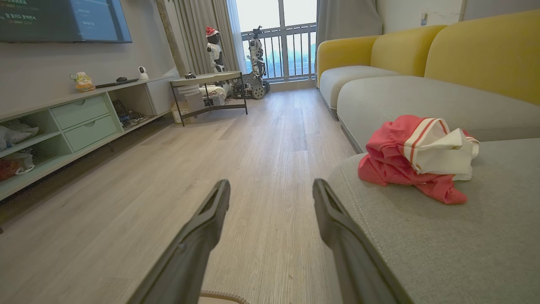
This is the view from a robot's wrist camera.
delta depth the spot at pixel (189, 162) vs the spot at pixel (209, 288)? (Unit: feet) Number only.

2.7

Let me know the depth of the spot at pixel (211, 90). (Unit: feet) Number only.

9.7

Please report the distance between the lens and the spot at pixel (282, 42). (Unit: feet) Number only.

11.8

